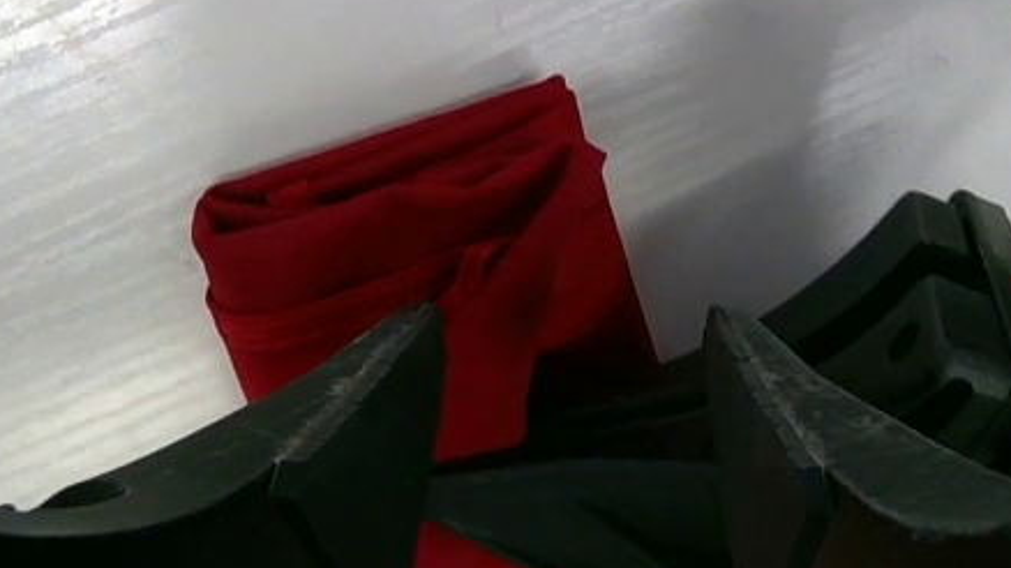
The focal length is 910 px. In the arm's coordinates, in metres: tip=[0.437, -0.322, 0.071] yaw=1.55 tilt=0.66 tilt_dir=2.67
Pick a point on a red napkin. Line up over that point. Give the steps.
Red napkin: at (472, 208)
Going straight down, the gripper lands at: (533, 265)
Gap right in the image ≈ -0.010 m
Gap up in the image ≈ 0.012 m
Image right, in the arm's axes = (cos(yaw), sin(yaw)) = (cos(1.55), sin(1.55)) = (0.021, 1.000)
Image up, in the arm's axes = (-sin(yaw), cos(yaw)) = (-1.000, 0.021)
Move = gap right * image right + gap up * image up = -0.010 * (0.021, 1.000) + 0.012 * (-1.000, 0.021) = (-0.012, -0.010) m
New position = tip + move = (0.437, -0.322) + (-0.012, -0.010) = (0.425, -0.332) m
Distance to move = sqrt((-0.012)^2 + (-0.010)^2) = 0.016 m
Already lined up (within 0.02 m)? 0.016 < 0.02, so yes
